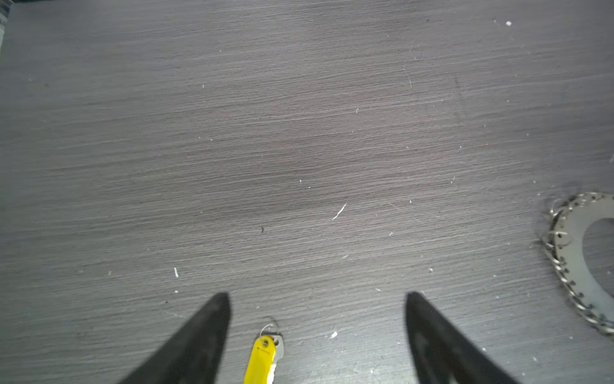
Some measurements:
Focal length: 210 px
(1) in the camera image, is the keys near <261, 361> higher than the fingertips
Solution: No.
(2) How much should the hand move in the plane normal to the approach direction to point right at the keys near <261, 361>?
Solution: To line the gripper up with the keys near <261, 361> in its own frame, it should move 5.1 cm to the left and 14.9 cm down.
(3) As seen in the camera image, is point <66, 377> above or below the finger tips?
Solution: Point <66, 377> appears below the finger tips in the camera image.
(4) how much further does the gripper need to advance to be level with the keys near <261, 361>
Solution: Counting only the direction the gripper points, the keys near <261, 361> is ahead of the jaw tips by 5.3 cm.
